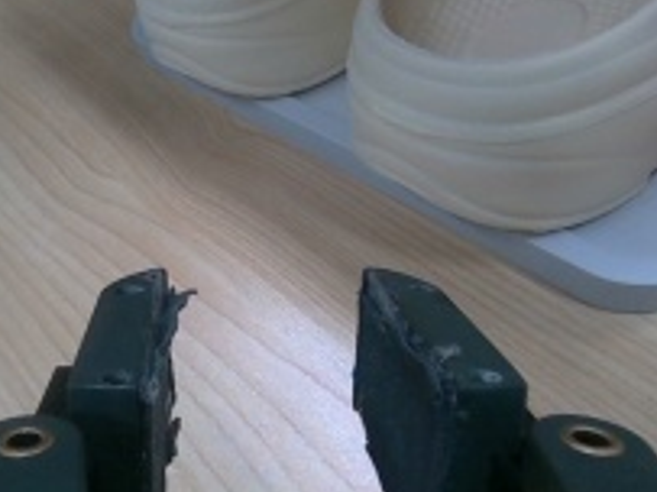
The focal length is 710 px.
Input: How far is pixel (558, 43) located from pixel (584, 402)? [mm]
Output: 96 millimetres.
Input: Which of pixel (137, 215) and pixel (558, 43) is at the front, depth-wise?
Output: Pixel (558, 43).
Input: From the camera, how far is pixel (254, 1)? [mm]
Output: 227 millimetres.
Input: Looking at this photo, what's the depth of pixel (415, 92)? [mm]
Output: 180 millimetres.
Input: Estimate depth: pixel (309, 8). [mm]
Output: 237 millimetres.
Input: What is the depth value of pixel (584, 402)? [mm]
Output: 185 millimetres.
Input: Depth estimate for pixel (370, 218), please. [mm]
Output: 232 millimetres.
